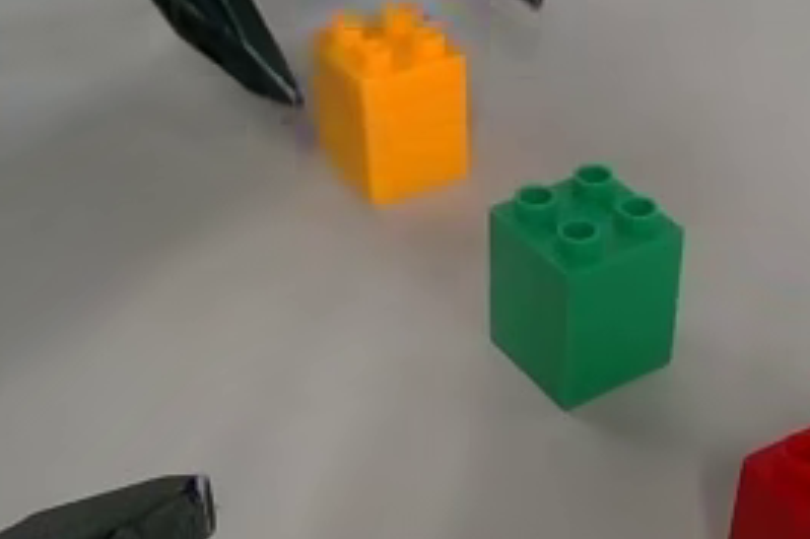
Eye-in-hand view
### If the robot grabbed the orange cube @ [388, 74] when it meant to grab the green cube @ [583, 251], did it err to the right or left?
left

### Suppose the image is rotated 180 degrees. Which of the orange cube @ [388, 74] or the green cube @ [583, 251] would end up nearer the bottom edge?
the orange cube

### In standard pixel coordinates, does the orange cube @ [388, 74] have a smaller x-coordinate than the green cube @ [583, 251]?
yes

